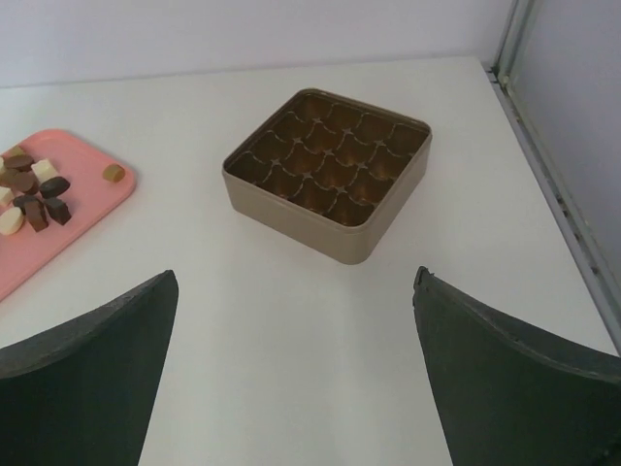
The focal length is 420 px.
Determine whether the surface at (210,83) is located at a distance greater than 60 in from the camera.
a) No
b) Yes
a)
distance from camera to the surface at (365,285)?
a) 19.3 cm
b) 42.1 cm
b)
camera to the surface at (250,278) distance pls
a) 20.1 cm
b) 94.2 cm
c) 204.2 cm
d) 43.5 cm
d)
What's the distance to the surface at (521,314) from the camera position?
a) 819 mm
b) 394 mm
b)
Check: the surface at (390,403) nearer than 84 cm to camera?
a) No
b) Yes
b)
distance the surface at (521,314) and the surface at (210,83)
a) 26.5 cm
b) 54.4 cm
b)
